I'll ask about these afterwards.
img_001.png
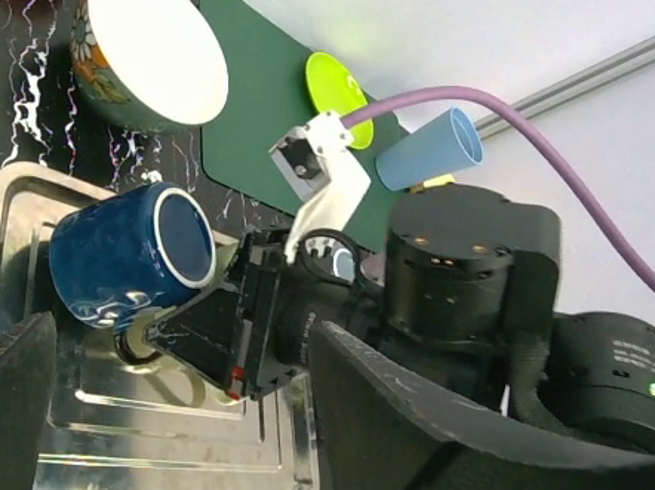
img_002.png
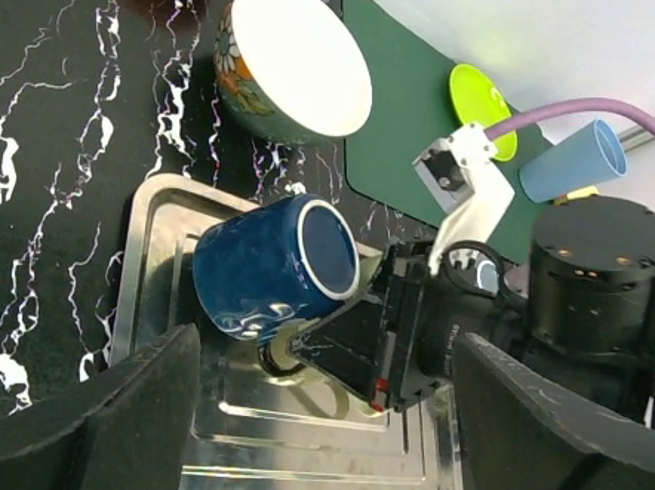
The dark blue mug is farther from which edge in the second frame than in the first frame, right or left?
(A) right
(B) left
B

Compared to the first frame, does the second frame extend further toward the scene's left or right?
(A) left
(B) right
A

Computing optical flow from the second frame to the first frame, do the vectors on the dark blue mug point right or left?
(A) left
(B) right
A

